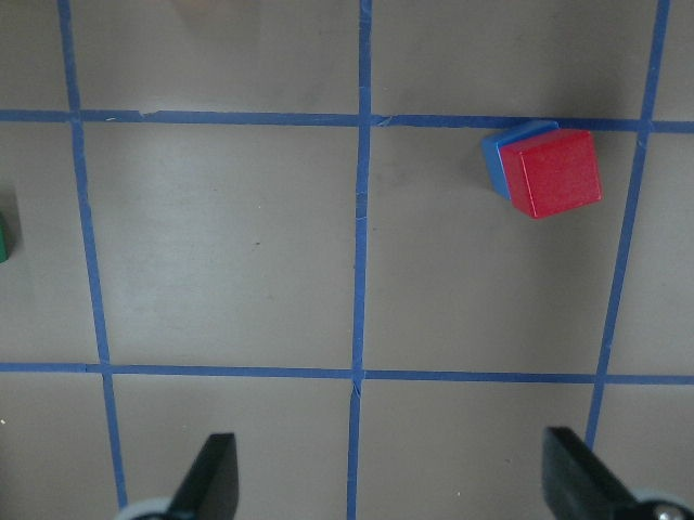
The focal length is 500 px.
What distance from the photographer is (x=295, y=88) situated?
0.422 metres

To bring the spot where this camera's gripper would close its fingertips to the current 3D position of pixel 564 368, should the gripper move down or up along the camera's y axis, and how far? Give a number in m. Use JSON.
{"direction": "down", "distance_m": 0.048}

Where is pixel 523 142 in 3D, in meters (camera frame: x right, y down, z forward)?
(0.128, -0.087, 0.371)

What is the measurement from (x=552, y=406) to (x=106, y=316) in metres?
0.442

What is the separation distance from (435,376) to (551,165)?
240 mm

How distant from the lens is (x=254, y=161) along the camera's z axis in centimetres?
43.8

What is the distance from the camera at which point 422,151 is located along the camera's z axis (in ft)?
1.426

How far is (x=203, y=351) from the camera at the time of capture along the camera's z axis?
488 millimetres

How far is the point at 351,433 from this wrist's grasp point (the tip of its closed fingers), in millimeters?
371

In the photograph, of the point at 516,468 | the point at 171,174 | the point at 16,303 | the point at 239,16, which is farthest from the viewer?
the point at 516,468

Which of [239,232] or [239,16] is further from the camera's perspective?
[239,232]

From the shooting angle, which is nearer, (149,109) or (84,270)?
(149,109)

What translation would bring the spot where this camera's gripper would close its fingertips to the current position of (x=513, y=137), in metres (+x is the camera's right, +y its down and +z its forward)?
(0.113, -0.151, 0.223)

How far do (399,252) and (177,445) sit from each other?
0.303 meters

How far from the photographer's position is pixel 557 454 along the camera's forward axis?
134 millimetres

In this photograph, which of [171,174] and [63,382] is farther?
[63,382]

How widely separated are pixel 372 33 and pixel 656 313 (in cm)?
36.4

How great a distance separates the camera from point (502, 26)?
16.03 inches

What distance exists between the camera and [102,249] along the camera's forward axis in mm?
461

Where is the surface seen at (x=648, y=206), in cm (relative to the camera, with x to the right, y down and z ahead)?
(26.5, -4.8, 44.6)

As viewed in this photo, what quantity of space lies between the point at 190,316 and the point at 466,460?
0.314 meters

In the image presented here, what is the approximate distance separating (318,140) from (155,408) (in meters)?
0.312

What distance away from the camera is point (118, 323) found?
0.481m

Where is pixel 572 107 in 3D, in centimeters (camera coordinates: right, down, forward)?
(18.7, -12.8, 42.4)

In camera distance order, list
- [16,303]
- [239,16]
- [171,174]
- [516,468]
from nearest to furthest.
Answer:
[239,16] → [171,174] → [16,303] → [516,468]

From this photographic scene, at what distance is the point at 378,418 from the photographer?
506 mm

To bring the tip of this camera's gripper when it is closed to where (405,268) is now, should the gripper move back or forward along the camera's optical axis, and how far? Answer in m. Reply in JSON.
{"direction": "forward", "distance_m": 0.303}
